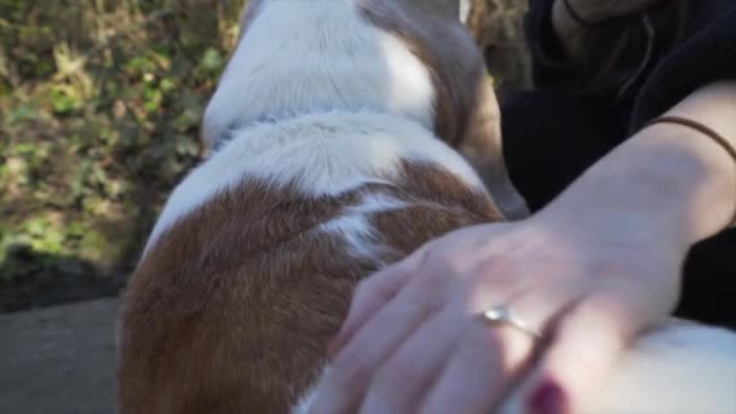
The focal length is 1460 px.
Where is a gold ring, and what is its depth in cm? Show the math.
Position in the image: (510, 321)
Edge pixels: (486, 310), (541, 334)
Size in the image = sqrt((541 - 486)^2 + (334 - 310)^2) = 60 px
True size: about 1.8 cm
Depth = focal length * true size / size in the image = 1460 * 1.8 / 60 = 43.8 cm
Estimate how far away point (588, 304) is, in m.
0.43
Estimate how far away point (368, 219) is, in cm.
61.5
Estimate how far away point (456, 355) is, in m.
0.43
